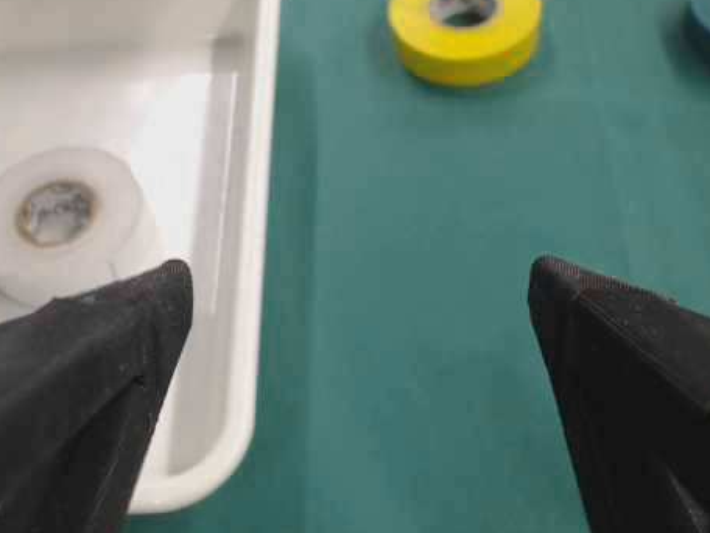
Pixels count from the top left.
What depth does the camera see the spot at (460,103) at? The depth is 19.1 in.
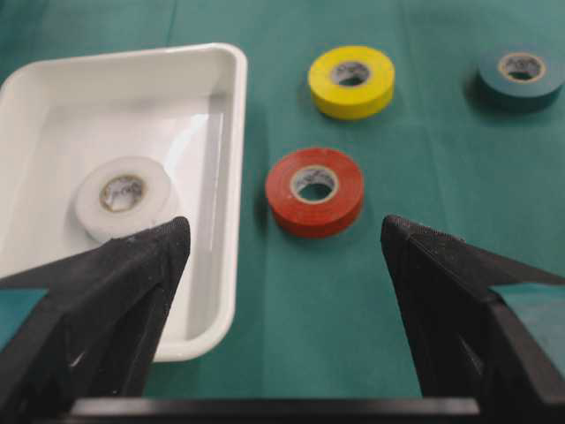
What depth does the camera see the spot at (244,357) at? The depth is 14.7 in.
